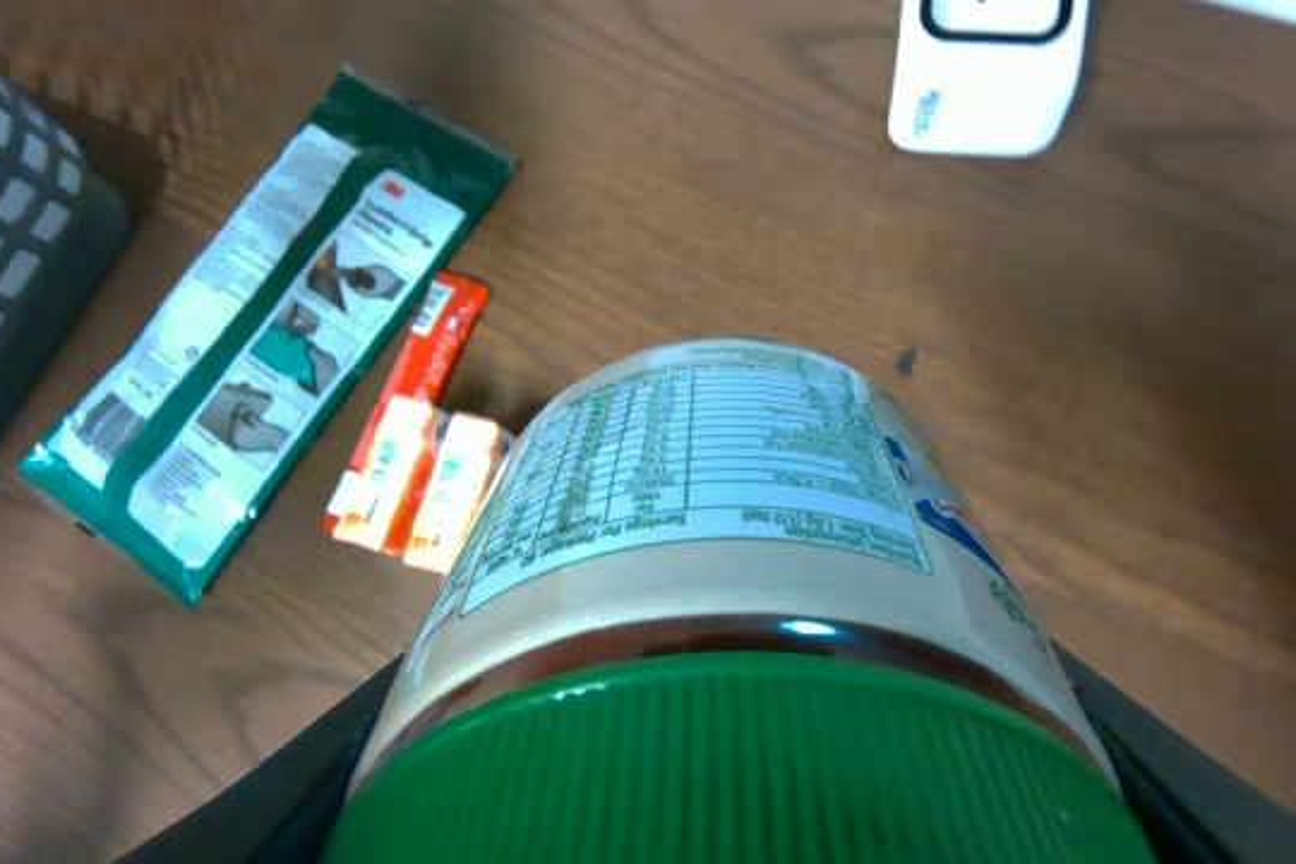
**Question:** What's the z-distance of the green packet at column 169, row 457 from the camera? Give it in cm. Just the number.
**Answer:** 42.3

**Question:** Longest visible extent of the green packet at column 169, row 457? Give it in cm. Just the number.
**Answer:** 30.0

